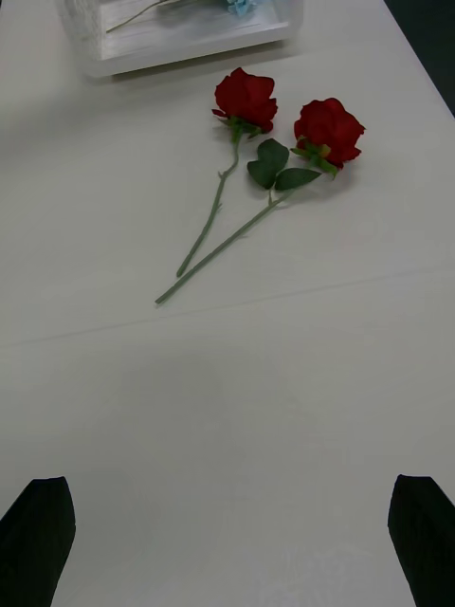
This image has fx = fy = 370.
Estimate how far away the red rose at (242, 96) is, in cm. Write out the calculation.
True span ≈ 9.0 cm
Edge pixels: (216, 88), (277, 108)
Apparent span = sqrt((277 - 216)^2 + (108 - 88)^2) = 64 px
Depth = focal length * true span / apparent span = 370 * 9.0 / 64 = 52.0 cm
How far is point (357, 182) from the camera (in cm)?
48.4
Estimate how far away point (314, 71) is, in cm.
58.6
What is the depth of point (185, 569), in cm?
32.8
